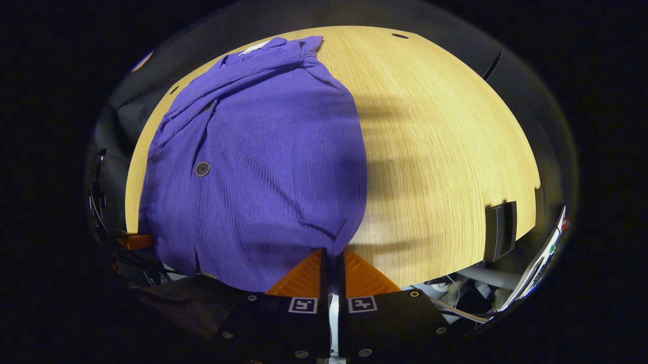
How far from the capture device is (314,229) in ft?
0.434

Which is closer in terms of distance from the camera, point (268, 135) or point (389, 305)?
point (389, 305)

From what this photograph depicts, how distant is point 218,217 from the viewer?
0.137m

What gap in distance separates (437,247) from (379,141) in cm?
13.2

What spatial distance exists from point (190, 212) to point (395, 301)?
0.667 feet

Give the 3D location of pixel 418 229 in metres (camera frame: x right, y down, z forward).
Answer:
(0.085, 0.048, 0.127)

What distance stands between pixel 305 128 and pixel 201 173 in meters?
0.129

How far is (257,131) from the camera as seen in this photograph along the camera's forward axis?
0.160 m

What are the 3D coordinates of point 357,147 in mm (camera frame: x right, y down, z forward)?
(31, -36, 147)

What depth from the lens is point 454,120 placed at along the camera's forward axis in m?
0.151

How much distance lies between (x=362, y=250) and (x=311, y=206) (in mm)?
63

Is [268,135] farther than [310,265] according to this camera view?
Yes

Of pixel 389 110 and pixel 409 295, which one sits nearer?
pixel 409 295

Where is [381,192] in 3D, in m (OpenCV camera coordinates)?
(0.051, 0.011, 0.140)

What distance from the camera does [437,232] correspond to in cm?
12.4

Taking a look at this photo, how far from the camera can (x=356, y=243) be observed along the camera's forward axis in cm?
13.1

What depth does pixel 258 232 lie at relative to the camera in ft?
0.433

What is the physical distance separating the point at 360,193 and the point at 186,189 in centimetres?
19.1

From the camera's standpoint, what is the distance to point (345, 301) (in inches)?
2.61

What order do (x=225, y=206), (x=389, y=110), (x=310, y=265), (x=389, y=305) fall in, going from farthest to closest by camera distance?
(x=389, y=110)
(x=225, y=206)
(x=310, y=265)
(x=389, y=305)

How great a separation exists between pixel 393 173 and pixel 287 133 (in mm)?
110

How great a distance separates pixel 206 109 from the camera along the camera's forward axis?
182mm

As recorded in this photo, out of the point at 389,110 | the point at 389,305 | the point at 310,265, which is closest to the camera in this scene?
the point at 389,305
